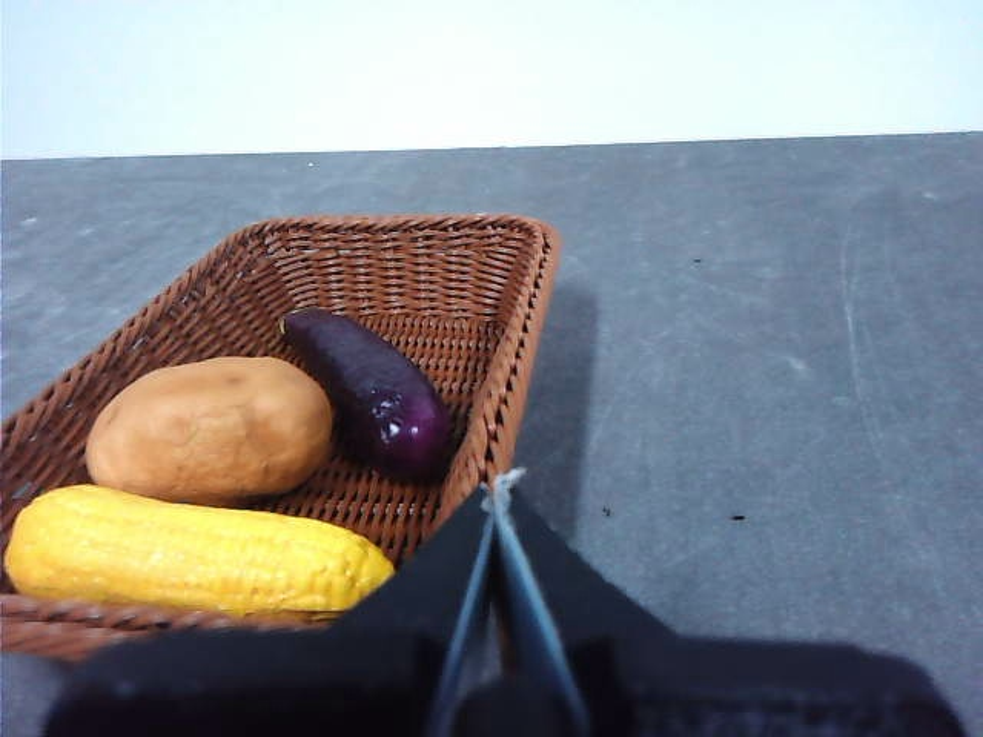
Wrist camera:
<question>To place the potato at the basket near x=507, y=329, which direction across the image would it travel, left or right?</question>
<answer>right</answer>
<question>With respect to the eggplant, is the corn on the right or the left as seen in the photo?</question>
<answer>left</answer>
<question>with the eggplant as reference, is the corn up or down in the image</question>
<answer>down</answer>
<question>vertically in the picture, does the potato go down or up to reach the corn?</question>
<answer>down</answer>
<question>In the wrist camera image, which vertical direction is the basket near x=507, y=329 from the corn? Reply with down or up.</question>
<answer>up</answer>
